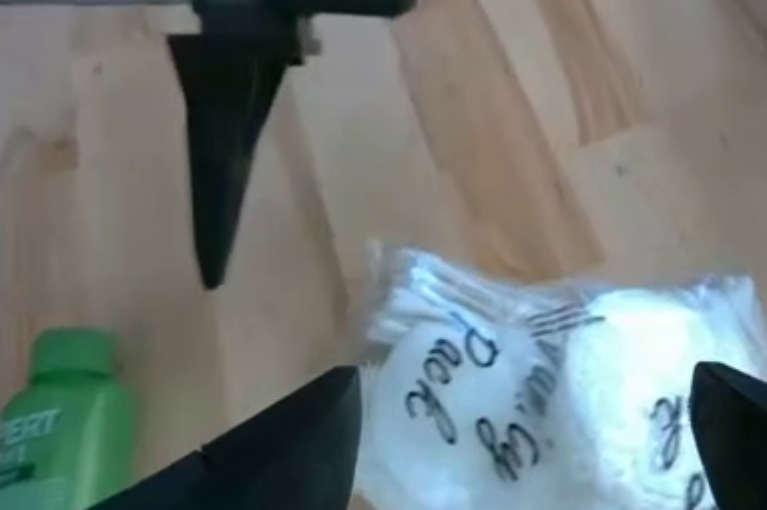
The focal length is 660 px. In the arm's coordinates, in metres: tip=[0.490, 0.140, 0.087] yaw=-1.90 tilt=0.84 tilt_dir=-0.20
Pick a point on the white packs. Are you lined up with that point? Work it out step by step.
White packs: at (555, 432)
Spot straight below the gripper: (556, 470)
Offset right in the image ≈ 0.001 m
Offset up in the image ≈ 0.010 m
Image right, in the arm's axes = (cos(yaw), sin(yaw)) = (cos(-1.90), sin(-1.90)) = (-0.323, -0.946)
Image up, in the arm's axes = (-sin(yaw), cos(yaw)) = (0.946, -0.323)
Move = offset right * image right + offset up * image up = 0.001 * (-0.323, -0.946) + 0.010 * (0.946, -0.323) = (0.009, -0.004) m
New position = tip + move = (0.490, 0.140) + (0.009, -0.004) = (0.499, 0.136) m
Distance to move = sqrt(0.009^2 + (-0.004)^2) = 0.010 m
Lined up (within 0.02 m)? 0.010 < 0.02, so yes
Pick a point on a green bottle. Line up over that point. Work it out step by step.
Green bottle: at (51, 432)
Spot straight below the gripper: (556, 470)
Offset right in the image ≈ -0.140 m
Offset up in the image ≈ 0.014 m
Image right, in the arm's axes = (cos(yaw), sin(yaw)) = (cos(-1.90), sin(-1.90)) = (-0.323, -0.946)
Image up, in the arm's axes = (-sin(yaw), cos(yaw)) = (0.946, -0.323)
Move = offset right * image right + offset up * image up = -0.140 * (-0.323, -0.946) + 0.014 * (0.946, -0.323) = (0.058, 0.128) m
New position = tip + move = (0.490, 0.140) + (0.058, 0.128) = (0.548, 0.268) m
Distance to move = sqrt(0.058^2 + 0.128^2) = 0.141 m
Lined up before moving (within 0.02 m)? 0.141 >= 0.02, so no
